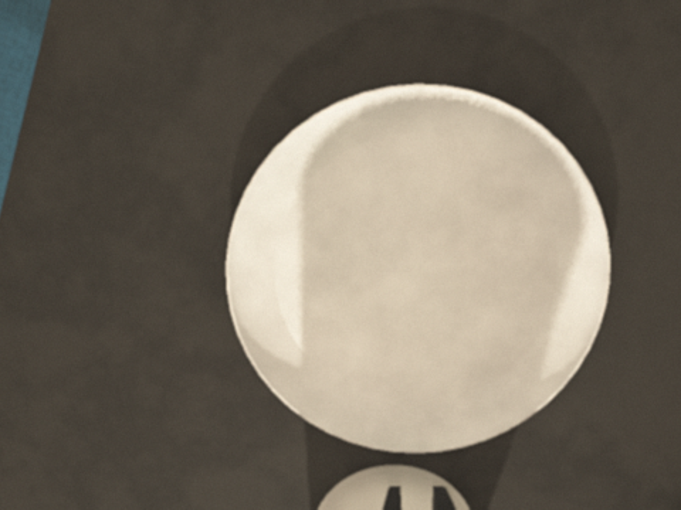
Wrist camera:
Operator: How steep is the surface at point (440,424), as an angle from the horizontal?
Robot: about 26°
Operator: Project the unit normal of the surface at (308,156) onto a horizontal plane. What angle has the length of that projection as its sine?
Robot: about 24°
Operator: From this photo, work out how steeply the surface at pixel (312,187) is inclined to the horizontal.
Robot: about 1°
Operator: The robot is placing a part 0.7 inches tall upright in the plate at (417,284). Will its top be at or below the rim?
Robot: no
